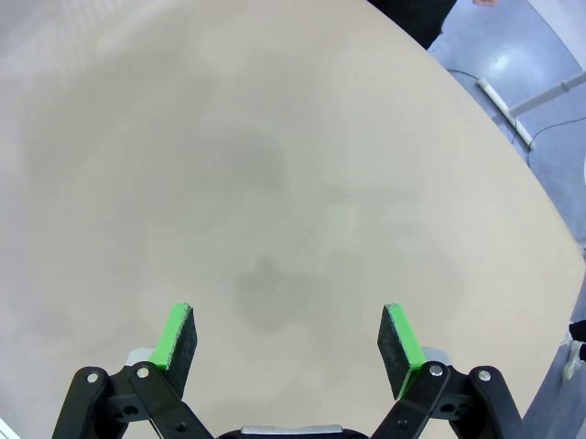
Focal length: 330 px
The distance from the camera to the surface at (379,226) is 28.8 cm.
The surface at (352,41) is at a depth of 31.1 cm.
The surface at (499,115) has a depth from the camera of 151.1 cm.
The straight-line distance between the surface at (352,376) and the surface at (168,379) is 21.6 cm.
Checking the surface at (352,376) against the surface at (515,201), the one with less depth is the surface at (352,376).
